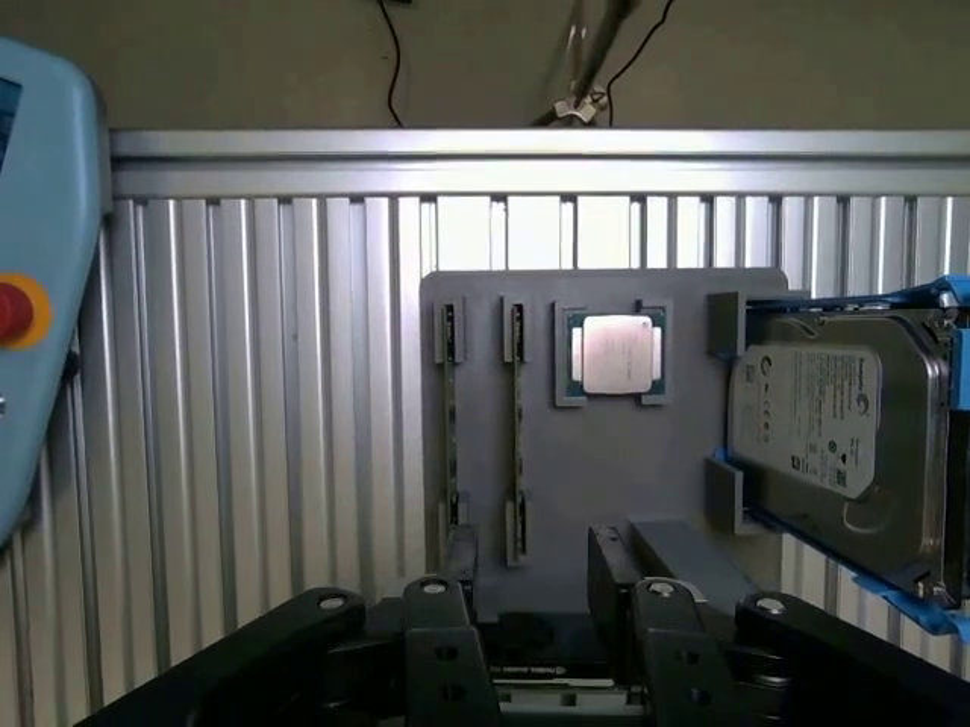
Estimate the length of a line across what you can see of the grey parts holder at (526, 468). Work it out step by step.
Physical size: about 17.1 cm
Edge pixels: (424, 443), (723, 438)
Size in the image = sqrt((723 - 424)^2 + (443 - 438)^2) = 299 px
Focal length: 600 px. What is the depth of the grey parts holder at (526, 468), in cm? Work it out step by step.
Distance from the camera = focal length * physical size / size in the image = 600 * 17.1 / 299 = 34.3 cm
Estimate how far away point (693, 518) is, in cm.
34.2
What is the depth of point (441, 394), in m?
0.339
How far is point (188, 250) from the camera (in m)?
0.332
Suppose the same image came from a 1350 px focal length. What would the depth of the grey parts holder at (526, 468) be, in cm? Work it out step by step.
Distance from the camera = focal length * physical size / size in the image = 1350 * 17.1 / 299 = 77.2 cm
